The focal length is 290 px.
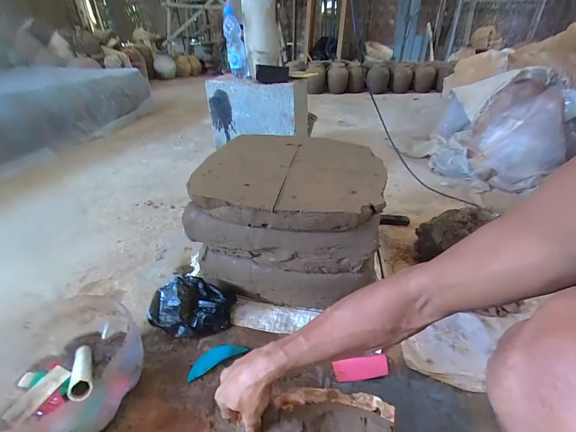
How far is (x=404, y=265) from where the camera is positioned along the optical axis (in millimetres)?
807

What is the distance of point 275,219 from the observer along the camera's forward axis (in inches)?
21.10

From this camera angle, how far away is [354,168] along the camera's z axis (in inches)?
25.76

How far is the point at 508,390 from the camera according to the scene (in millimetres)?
171

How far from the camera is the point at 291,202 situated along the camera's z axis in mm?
526

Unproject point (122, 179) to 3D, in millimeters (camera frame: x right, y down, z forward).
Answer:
(-789, -173, 1395)

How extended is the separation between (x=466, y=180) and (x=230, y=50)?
1078 millimetres

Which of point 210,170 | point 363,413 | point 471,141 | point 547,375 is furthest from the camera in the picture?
point 471,141

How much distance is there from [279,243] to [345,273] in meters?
0.146

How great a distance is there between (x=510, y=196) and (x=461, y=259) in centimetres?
104.7

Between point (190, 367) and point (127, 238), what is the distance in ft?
1.816

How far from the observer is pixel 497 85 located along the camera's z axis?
1.227m

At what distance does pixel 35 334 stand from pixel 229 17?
121.5 cm

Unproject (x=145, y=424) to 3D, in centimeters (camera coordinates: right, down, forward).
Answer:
(-24.1, 35.5, 49.7)

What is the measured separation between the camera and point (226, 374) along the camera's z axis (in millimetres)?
442

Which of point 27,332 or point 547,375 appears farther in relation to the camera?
point 27,332

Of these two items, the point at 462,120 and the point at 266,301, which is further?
the point at 462,120

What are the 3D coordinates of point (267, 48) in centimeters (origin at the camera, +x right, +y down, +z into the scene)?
(-8.1, -67.5, 117.9)

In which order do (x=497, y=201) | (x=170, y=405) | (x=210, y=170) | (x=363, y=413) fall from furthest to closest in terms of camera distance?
1. (x=497, y=201)
2. (x=210, y=170)
3. (x=170, y=405)
4. (x=363, y=413)

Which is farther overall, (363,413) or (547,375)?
(363,413)

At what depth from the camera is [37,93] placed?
1.537m

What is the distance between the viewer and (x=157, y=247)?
3.005 feet

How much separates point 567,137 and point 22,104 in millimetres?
2472
